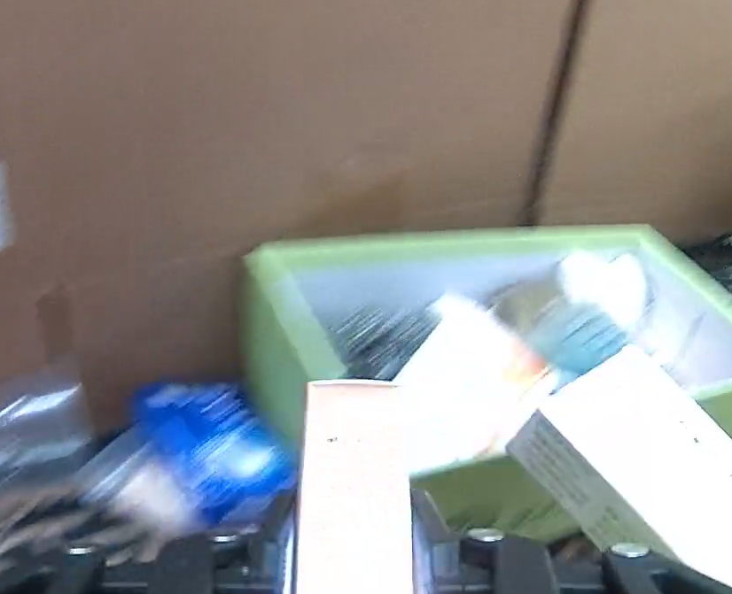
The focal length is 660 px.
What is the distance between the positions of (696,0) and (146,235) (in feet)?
1.575

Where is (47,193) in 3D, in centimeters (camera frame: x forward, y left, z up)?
(26.9, 14.1, 4.9)

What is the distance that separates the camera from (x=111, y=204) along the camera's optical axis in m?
0.292

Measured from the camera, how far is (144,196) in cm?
30.1

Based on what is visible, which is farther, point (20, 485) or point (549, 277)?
point (549, 277)

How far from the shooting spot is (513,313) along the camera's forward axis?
405 mm

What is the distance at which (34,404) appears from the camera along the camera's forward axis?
0.289 metres

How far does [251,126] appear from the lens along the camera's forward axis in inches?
12.48

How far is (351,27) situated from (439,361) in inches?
6.88

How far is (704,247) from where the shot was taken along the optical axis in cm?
70.9

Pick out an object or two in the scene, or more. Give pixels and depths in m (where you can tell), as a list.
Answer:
- clear cup [1, 438]
- blue packet [205, 456]: 0.293 m

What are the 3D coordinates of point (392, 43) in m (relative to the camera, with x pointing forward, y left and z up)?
(0.341, -0.015, 0.138)

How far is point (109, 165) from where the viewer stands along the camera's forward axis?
11.11 inches

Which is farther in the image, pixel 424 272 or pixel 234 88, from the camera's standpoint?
pixel 424 272

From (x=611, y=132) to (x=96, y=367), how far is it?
1.356 ft

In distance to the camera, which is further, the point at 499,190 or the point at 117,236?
the point at 499,190

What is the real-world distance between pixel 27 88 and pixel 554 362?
0.307 m

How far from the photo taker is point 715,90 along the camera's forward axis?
56.2 centimetres
